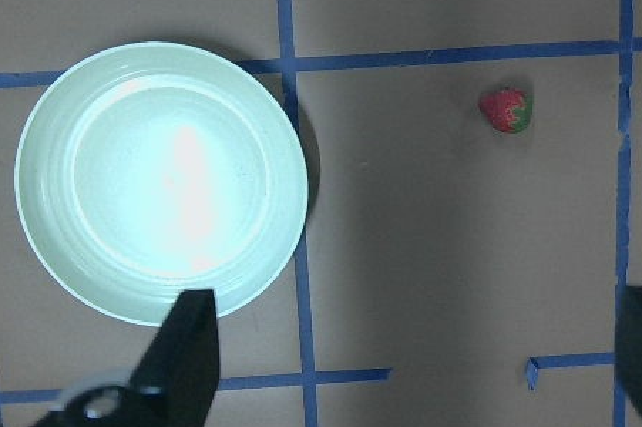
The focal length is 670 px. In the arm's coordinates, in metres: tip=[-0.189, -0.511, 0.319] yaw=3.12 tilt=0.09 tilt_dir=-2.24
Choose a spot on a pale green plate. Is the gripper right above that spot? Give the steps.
Pale green plate: pixel (161, 184)
Spot straight below the gripper: (370, 140)
Error right in the image ≈ -0.146 m
Error up in the image ≈ -0.027 m
Image right, in the arm's axes = (cos(yaw), sin(yaw)) = (cos(3.12), sin(3.12)) = (-1.000, 0.022)
Image up, in the arm's axes = (-sin(yaw), cos(yaw)) = (-0.022, -1.000)
Move = error right × image right + error up × image up = -0.146 × (-1.000, 0.022) + (-0.027) × (-0.022, -1.000) = (0.147, 0.024) m
Target = tip + move = (-0.189, -0.511) + (0.147, 0.024) = (-0.042, -0.487) m
Length of the move = √(0.147² + 0.024²) = 0.149 m
Lined up (within 0.02 m)? 0.149 ≥ 0.02, so no
